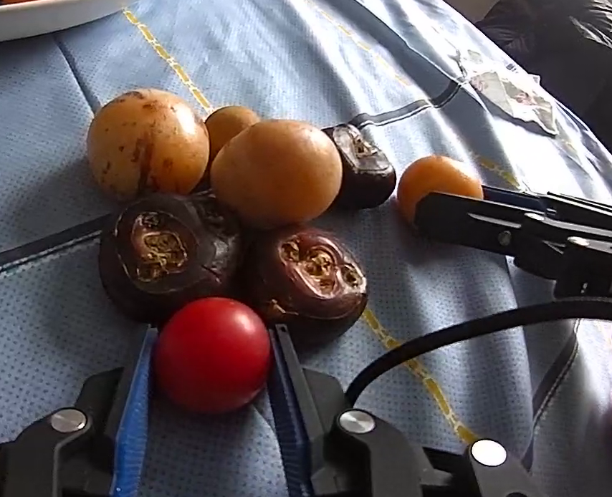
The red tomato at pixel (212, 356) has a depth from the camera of 10 cm.
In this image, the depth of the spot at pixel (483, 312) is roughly 18 cm.
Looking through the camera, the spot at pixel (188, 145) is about 14 cm away.
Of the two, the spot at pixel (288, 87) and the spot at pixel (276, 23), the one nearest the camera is the spot at pixel (288, 87).
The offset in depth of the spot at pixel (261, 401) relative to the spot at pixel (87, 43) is -7 cm.
